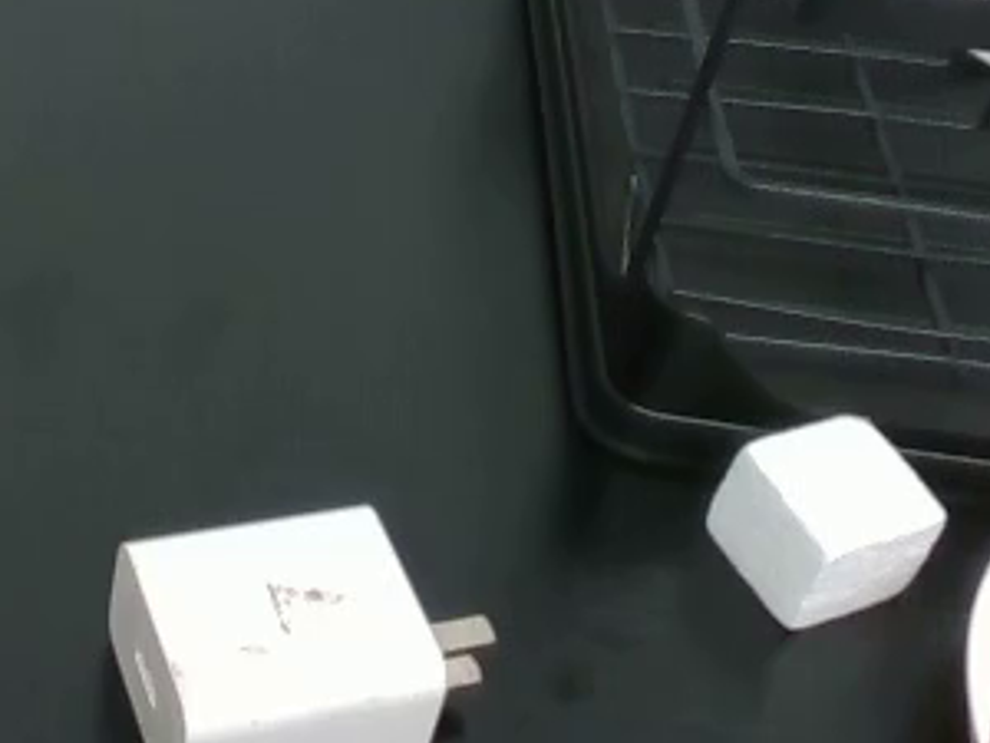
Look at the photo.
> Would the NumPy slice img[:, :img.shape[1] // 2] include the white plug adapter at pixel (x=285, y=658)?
Yes.
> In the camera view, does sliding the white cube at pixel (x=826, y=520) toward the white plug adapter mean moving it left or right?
Left.
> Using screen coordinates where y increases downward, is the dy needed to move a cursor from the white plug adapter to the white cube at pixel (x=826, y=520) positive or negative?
Negative.
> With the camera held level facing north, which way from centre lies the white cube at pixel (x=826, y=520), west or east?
East.
